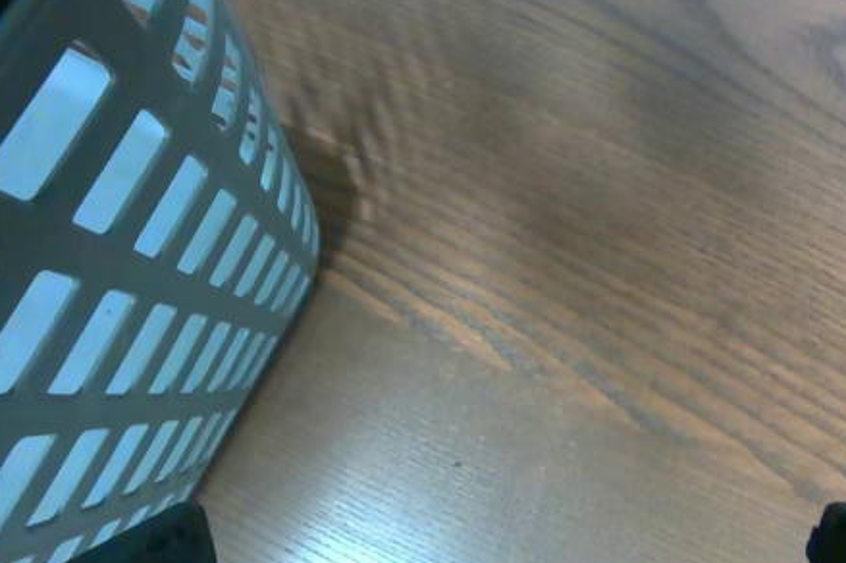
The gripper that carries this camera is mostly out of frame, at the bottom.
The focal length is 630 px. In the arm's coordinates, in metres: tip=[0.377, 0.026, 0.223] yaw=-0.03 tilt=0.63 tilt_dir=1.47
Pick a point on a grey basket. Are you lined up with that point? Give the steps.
Grey basket: at (101, 222)
Going straight down, the gripper lands at: (478, 463)
Offset right in the image ≈ -0.079 m
Offset up in the image ≈ 0.057 m
Image right, in the arm's axes = (cos(yaw), sin(yaw)) = (cos(-0.03), sin(-0.03)) = (1.000, -0.030)
Image up, in the arm's axes = (-sin(yaw), cos(yaw)) = (0.030, 1.000)
Move = offset right × image right + offset up × image up = -0.079 × (1.000, -0.030) + 0.057 × (0.030, 1.000) = (-0.077, 0.059) m
Target = tip + move = (0.377, 0.026) + (-0.077, 0.059) = (0.300, 0.085) m
Distance to move = √((-0.077)² + 0.059²) = 0.097 m
Lined up (within 0.02 m)? 0.097 ≥ 0.02, so no
